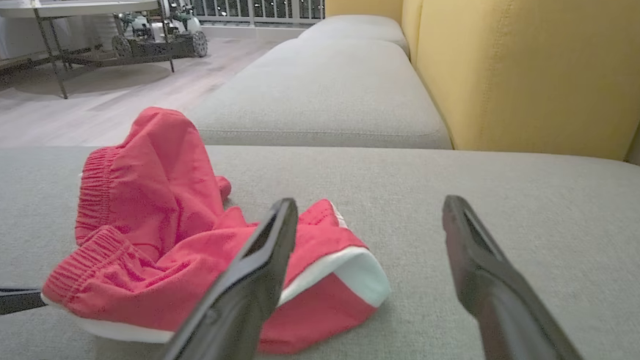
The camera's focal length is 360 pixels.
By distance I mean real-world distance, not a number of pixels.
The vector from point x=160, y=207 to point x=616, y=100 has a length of 0.658 m.
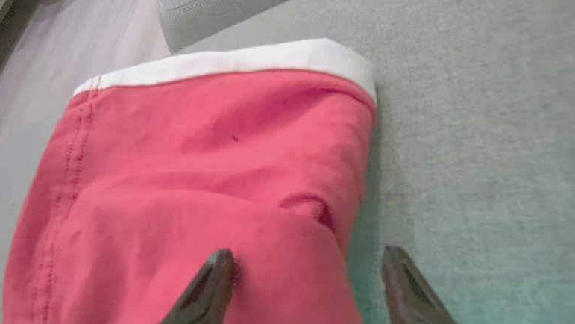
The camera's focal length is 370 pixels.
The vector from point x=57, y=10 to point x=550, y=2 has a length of 2.340 m.
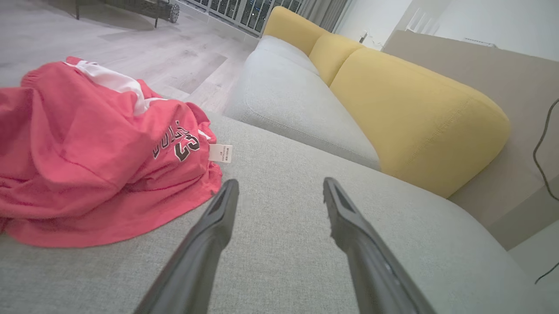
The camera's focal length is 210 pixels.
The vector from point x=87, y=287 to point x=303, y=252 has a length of 0.200 m.
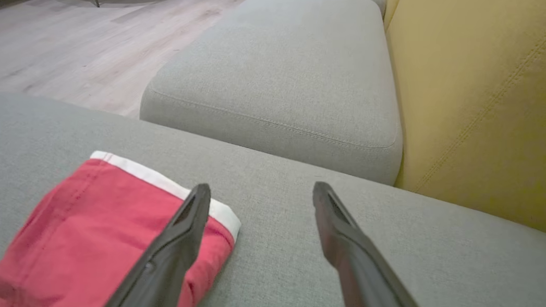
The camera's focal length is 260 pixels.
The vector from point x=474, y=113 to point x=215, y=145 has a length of 0.368 m.
